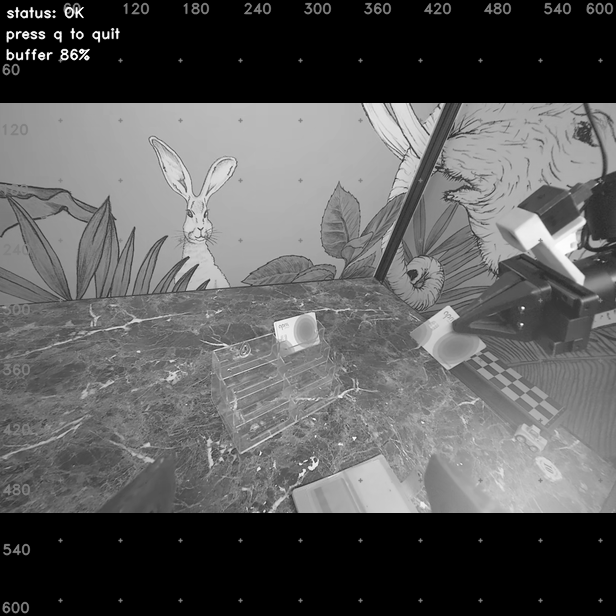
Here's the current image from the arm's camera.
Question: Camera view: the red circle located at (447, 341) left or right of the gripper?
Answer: Right.

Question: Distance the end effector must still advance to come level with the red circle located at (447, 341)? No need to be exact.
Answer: 8 inches.

